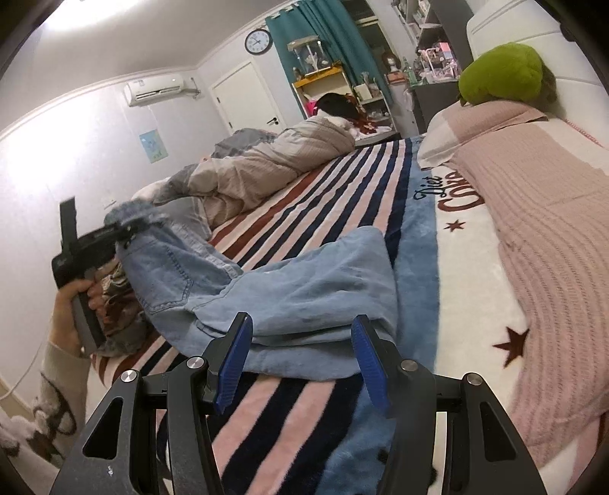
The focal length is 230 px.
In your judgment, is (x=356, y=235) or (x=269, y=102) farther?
(x=269, y=102)

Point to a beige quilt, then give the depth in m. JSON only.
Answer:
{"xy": [273, 156], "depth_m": 0.937}

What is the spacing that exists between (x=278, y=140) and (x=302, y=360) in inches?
40.25

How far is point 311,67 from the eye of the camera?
207.7 cm

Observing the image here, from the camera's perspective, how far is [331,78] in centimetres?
212.6

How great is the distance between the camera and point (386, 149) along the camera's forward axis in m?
0.95

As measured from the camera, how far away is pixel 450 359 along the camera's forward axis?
175mm

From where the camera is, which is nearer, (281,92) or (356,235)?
(356,235)

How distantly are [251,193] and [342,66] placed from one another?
2.32 metres

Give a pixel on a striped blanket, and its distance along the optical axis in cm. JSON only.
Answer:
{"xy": [312, 182], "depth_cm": 92.1}

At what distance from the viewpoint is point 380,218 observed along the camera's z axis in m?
0.46

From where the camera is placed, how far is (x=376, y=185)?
62.8 centimetres

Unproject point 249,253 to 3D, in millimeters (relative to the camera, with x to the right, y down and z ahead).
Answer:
(-125, -14, 574)

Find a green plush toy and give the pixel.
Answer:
(502, 71)

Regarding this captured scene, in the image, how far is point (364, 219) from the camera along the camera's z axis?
488 millimetres

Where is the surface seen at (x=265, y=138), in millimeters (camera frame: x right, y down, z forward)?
(-158, -563, 982)

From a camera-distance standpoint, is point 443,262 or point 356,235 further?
point 356,235

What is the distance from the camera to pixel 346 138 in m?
1.09

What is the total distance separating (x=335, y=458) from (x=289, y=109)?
3383 millimetres

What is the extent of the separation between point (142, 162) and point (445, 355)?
300.0 cm

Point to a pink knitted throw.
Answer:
(552,244)
